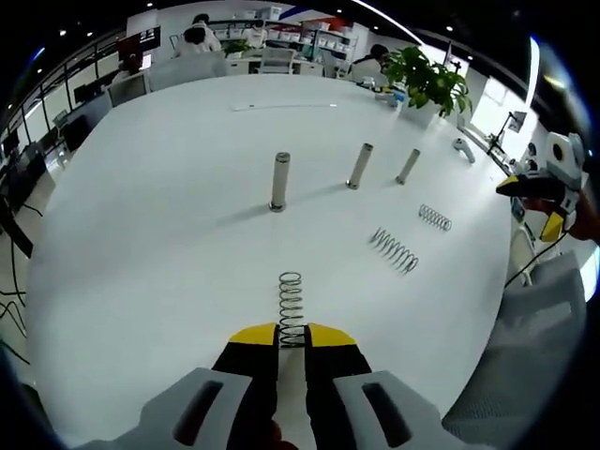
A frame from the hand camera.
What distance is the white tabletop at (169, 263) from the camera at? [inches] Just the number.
5.6
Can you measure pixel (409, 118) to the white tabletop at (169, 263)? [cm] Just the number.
88.3
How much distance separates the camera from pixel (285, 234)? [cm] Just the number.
17.6
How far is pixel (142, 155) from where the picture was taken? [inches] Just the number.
9.1
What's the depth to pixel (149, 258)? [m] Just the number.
0.140
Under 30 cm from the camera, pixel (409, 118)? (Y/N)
N
